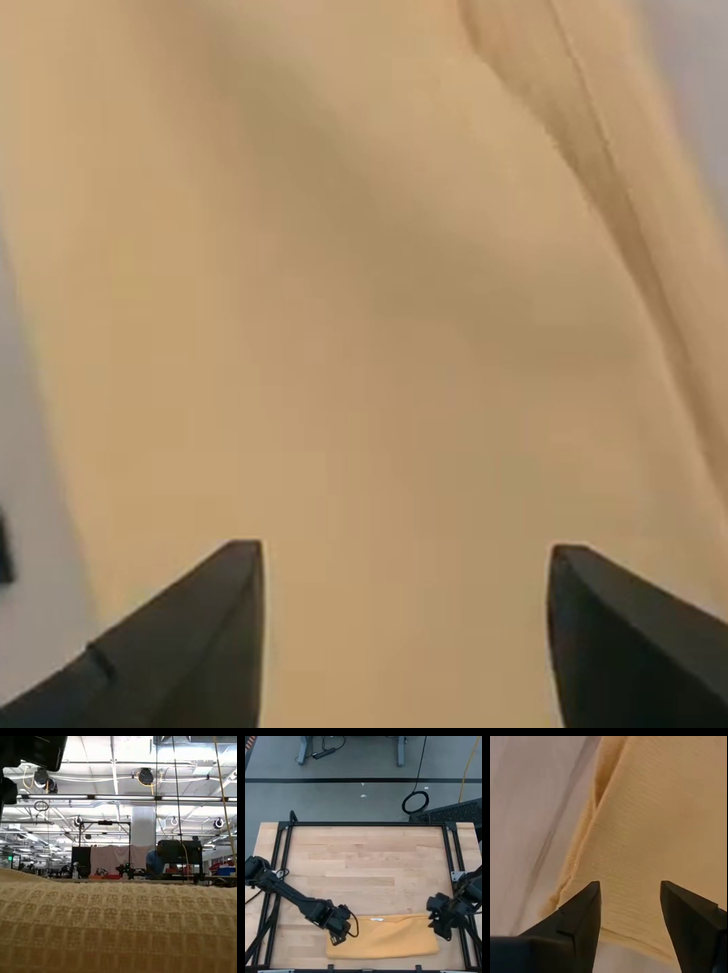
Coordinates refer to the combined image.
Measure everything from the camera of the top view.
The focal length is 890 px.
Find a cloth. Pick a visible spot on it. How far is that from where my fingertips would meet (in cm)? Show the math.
Where the fingertips would meet: pixel (413, 574), depth ≈ 10.9 cm
Cloth: pixel (401, 586), depth ≈ 22.4 cm
Forward = object depth - fingertip depth = 22.4 - 10.9 = 11.5 cm
Right of the fingertips ≈ 0.8 cm
Down from the fingertips ≈ 2.3 cm
Distance = √(forward² + right² + down²) = √(11.5² + 0.8² + 2.3²) = 11.8 cm
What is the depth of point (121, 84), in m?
0.261
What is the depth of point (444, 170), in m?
0.220
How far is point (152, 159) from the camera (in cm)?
25.6
